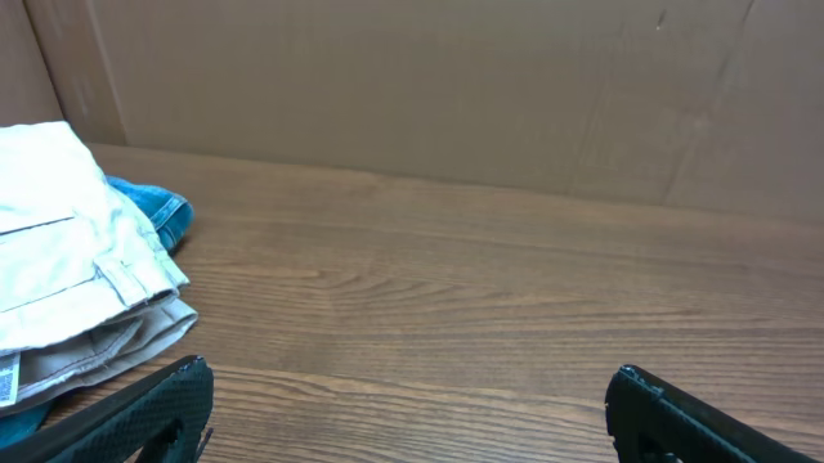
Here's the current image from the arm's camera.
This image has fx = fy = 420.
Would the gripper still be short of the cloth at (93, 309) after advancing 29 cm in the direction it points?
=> no
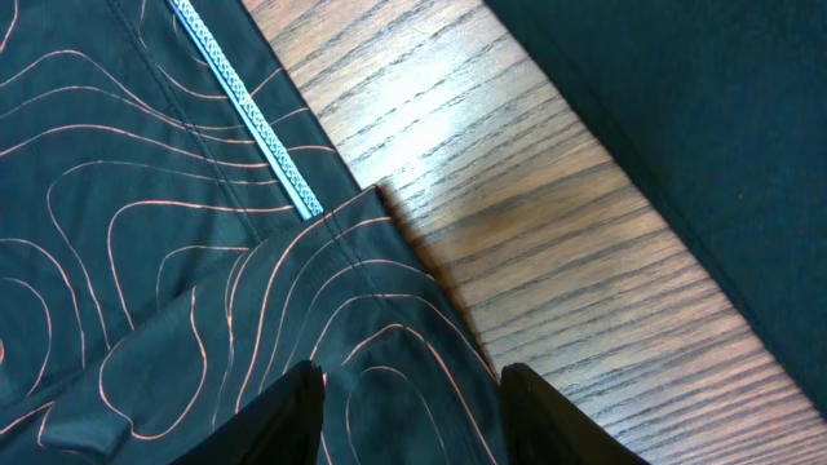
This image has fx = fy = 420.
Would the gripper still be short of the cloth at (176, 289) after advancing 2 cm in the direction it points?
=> yes
